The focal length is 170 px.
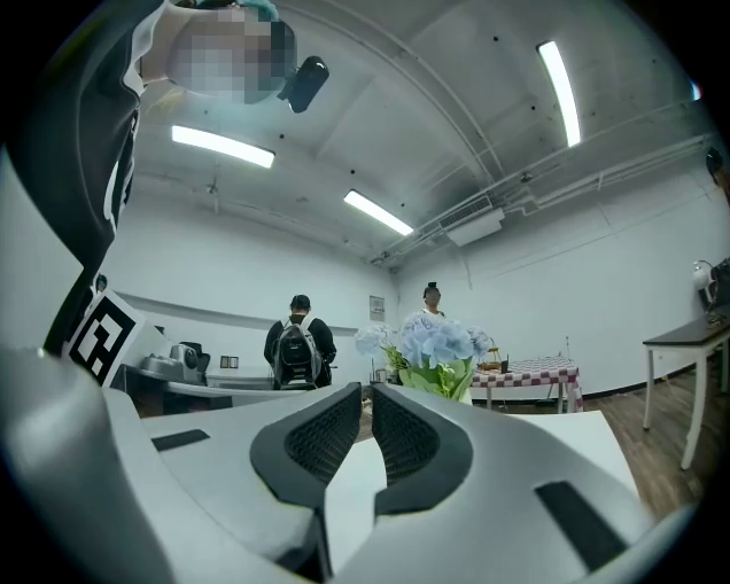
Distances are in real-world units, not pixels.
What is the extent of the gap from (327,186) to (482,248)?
2863mm

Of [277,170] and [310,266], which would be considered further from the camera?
[310,266]

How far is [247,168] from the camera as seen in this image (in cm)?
181.4

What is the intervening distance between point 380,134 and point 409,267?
2879 millimetres

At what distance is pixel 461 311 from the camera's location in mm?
2967

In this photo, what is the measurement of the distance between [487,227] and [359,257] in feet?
8.38

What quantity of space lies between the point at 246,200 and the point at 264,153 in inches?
50.03

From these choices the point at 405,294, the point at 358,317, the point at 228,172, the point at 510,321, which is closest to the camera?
the point at 228,172

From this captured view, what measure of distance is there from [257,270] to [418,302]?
320.6 centimetres

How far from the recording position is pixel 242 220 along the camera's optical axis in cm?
243.1

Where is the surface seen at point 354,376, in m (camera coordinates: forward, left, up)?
(3.025, 0.203, -1.583)

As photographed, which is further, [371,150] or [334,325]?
[334,325]

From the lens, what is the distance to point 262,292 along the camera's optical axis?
7.893 feet

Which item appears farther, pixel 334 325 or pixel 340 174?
pixel 334 325

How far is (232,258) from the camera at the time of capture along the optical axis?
2.22 m

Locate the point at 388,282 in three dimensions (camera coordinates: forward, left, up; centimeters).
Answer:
(416.5, -57.1, 22.3)

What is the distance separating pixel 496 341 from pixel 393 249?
2689mm

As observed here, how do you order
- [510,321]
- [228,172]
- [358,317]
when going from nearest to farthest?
[228,172]
[510,321]
[358,317]

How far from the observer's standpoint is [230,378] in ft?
3.98

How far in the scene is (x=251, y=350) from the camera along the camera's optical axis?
2.12m

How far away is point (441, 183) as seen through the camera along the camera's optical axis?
93.22 inches

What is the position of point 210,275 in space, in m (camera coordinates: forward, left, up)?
(1.978, 2.193, 0.236)

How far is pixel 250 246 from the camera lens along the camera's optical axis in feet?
8.01
